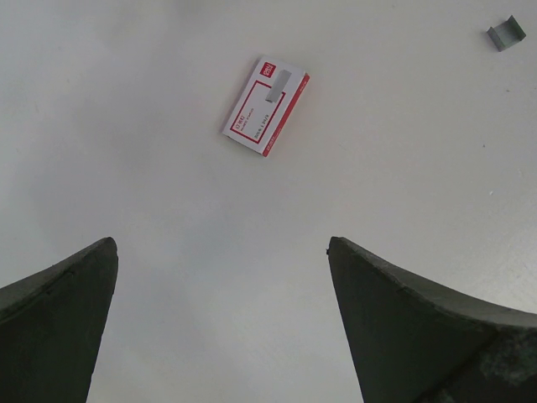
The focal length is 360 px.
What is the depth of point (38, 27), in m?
0.366
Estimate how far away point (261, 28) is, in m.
0.288
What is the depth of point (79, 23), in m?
0.348
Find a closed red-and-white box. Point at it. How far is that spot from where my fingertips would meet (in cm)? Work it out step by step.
Where the fingertips would meet: at (222, 246), depth: about 14.9 cm
Closed red-and-white box: at (265, 105), depth: about 28.0 cm
Ahead = object depth - fingertip depth = 28.0 - 14.9 = 13.1 cm
Right of the fingertips: about 3.1 cm
Down from the fingertips: about -9.4 cm
Distance = sqrt(ahead^2 + right^2 + down^2) = sqrt(13.1^2 + 3.1^2 + (-9.4)^2) = 16.4 cm
